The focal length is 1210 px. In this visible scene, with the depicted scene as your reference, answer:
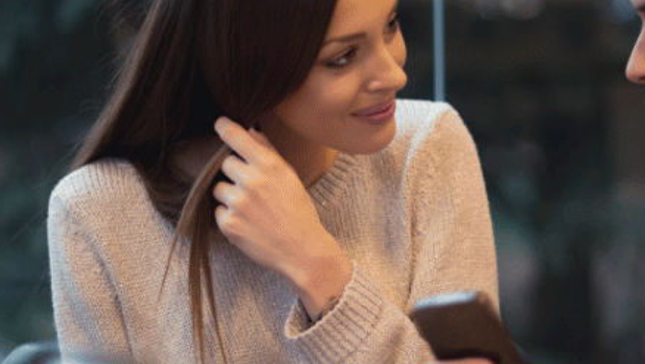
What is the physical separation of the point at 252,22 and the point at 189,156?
0.58ft

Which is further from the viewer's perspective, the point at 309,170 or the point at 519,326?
the point at 519,326

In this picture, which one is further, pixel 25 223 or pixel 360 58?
pixel 25 223

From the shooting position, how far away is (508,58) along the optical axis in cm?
202

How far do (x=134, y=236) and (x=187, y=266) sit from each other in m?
0.07

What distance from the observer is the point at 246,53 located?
121cm

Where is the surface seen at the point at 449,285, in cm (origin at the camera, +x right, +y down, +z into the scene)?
(13, 11, 124)

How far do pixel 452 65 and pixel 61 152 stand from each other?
0.63 m

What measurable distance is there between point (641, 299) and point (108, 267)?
1106 millimetres

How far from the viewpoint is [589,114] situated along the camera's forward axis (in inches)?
81.5

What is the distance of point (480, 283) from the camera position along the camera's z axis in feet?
4.19

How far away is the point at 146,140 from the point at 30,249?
0.58 meters

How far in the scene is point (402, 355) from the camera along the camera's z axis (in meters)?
1.07

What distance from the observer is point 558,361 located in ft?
6.66

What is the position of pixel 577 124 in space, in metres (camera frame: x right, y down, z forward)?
(0.44, -0.10, 2.07)

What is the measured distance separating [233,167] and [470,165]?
293 mm

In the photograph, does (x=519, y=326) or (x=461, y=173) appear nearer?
(x=461, y=173)

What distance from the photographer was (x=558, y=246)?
2060mm

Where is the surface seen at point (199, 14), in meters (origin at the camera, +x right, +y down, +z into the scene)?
(-0.13, -0.17, 1.25)

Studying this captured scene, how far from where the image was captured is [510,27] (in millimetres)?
1986

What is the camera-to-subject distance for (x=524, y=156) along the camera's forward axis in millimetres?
2058
